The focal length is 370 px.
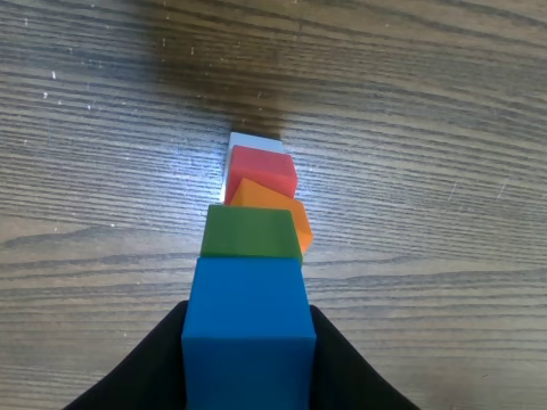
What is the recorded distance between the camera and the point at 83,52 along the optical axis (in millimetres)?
162

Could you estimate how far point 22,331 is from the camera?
0.754 ft

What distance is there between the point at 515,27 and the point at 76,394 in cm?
34.2

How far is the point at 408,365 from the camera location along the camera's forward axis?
26.6 cm

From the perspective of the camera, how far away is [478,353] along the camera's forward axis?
0.867 feet

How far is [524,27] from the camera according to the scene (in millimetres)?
174

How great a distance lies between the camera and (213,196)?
19.8cm

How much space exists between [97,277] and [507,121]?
0.237 metres

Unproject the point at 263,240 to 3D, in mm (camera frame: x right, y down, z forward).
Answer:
(-3, 9, 99)

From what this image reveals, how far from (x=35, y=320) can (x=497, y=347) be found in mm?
307

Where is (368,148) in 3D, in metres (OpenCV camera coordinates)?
(0.047, -0.028, 0.193)

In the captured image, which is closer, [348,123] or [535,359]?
[348,123]

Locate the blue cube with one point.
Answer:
(246, 301)

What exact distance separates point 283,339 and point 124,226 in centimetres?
15.5

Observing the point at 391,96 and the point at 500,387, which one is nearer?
the point at 391,96

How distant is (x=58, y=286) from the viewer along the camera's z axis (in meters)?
0.216

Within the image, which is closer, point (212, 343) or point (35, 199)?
point (212, 343)

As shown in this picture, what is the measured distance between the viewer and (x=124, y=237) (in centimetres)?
20.5
